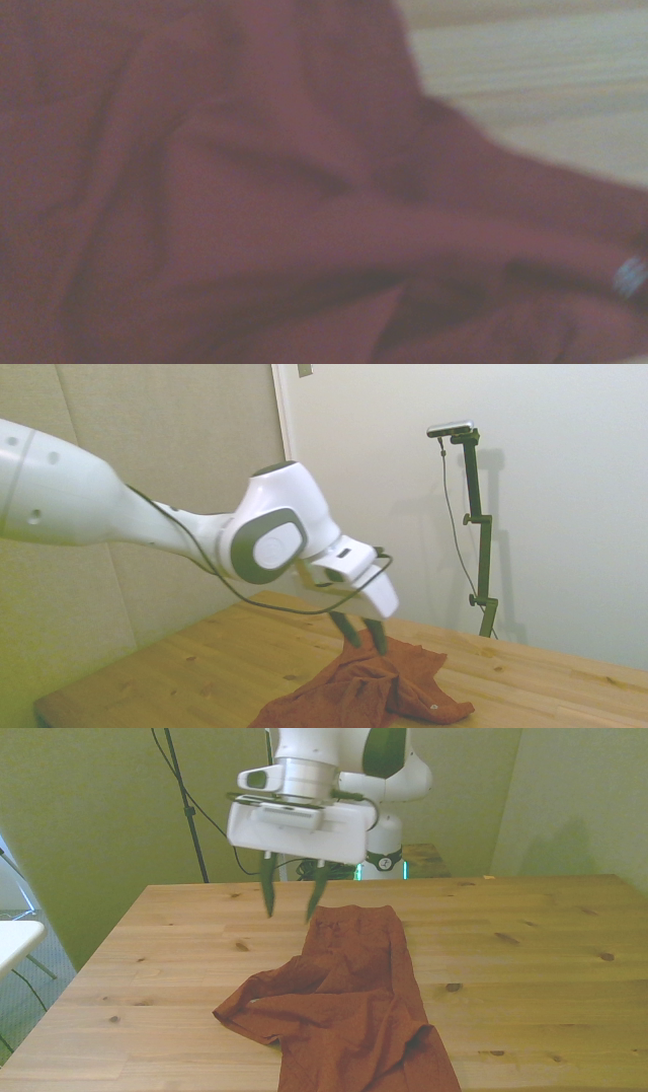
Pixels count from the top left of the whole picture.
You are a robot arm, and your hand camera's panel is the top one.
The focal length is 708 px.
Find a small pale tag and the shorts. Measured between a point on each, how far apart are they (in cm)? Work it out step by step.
Small pale tag: pixel (632, 275), depth ≈ 28.1 cm
Shorts: pixel (235, 221), depth ≈ 29.0 cm
Difference in the image plane ≈ 15.9 cm
Depth difference = 29.0 - 28.1 = 0.9 cm
Total distance = √(difference in the image plane² + depth difference²) = √(15.9² + 0.9²) = 15.9 cm
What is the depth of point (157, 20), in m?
0.337
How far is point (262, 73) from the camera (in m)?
0.318
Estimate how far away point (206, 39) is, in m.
0.332
